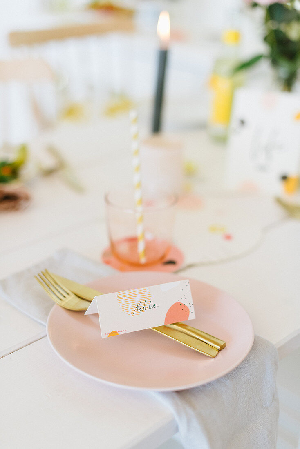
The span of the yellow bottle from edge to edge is 55 millimeters.
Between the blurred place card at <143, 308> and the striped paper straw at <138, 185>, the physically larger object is the striped paper straw.
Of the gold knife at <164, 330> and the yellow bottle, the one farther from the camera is the yellow bottle.
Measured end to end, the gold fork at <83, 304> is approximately 204 millimeters.
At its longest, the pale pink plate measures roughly 197 millimeters.
